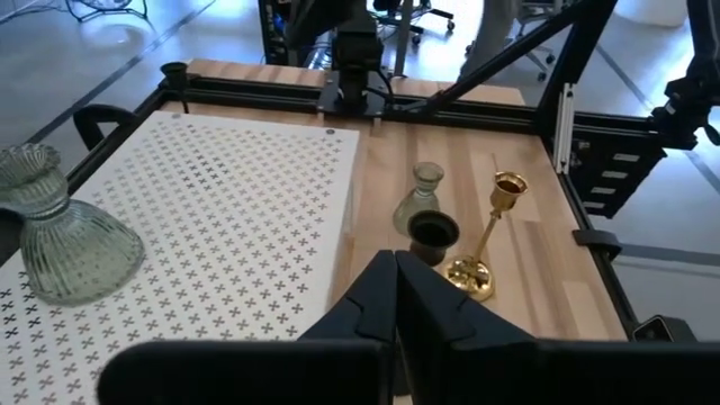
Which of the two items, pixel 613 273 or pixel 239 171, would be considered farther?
pixel 613 273

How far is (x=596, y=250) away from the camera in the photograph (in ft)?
1.75

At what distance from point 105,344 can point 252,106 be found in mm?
606

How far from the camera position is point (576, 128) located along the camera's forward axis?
751mm

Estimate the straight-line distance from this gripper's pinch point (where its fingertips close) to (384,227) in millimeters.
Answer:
433

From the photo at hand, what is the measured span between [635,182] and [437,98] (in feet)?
1.61

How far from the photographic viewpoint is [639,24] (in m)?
4.25

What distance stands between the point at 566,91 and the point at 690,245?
1.84m

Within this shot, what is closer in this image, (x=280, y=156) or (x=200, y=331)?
(x=200, y=331)

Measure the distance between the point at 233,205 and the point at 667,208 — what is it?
258.3 cm

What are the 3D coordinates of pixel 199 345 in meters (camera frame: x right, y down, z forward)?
(-0.016, 0.014, 0.035)

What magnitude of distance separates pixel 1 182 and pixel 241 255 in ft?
0.49

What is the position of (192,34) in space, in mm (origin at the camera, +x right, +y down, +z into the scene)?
(-1658, -1681, 3529)

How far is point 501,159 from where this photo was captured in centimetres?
69.3

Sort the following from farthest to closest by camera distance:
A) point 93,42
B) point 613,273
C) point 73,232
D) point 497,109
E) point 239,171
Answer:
point 93,42 → point 497,109 → point 613,273 → point 239,171 → point 73,232

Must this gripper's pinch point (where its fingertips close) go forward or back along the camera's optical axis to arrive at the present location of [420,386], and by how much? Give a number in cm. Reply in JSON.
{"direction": "back", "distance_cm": 3.3}

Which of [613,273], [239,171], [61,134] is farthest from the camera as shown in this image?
[61,134]

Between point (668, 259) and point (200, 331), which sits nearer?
point (200, 331)

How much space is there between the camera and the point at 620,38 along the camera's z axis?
12.634 ft

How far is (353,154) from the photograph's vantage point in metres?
0.40

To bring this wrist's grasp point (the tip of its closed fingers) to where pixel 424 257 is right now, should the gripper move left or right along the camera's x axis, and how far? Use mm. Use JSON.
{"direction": "right", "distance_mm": 32}

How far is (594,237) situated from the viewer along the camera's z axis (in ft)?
1.77

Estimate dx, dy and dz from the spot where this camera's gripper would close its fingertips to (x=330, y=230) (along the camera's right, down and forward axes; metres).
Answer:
(-0.038, 0.002, 0.209)

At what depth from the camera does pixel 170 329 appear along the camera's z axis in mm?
245

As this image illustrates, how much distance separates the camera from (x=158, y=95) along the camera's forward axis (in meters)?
0.73

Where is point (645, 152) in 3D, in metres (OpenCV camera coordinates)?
(0.593, -0.113, 0.756)
